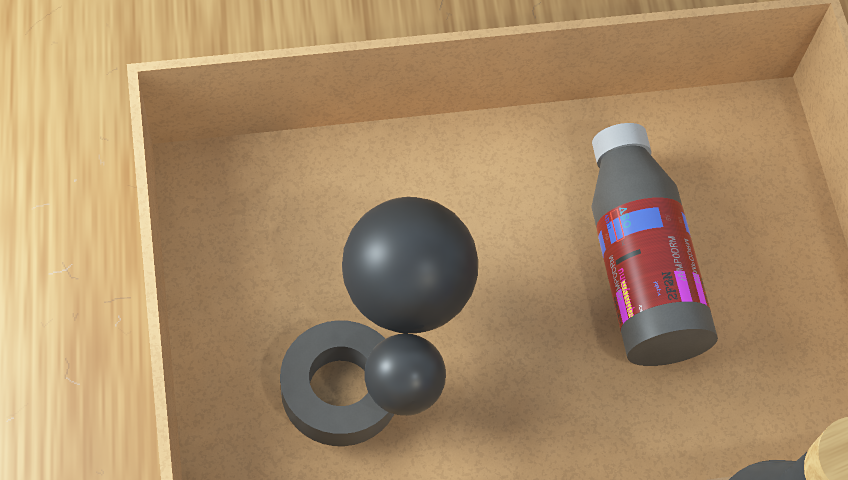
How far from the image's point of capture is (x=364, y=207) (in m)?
0.797

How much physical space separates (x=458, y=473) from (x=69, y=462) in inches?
7.60

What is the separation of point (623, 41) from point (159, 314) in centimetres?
29.0

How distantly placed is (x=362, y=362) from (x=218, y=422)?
78mm

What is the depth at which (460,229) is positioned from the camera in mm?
700

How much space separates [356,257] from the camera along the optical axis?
0.695m

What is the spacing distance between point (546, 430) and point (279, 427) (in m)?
0.135

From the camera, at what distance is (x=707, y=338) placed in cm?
74.1

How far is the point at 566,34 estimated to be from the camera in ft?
2.544

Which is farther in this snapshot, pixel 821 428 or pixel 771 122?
pixel 771 122

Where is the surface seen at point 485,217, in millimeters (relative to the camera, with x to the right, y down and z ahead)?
(34, -12, 799)

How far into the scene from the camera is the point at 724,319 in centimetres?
78.0

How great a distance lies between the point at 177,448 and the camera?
2.334ft

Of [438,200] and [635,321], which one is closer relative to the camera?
[635,321]

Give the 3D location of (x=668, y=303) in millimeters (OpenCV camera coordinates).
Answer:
(122, 32, 730)

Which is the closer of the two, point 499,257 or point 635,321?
point 635,321

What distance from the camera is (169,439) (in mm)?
658
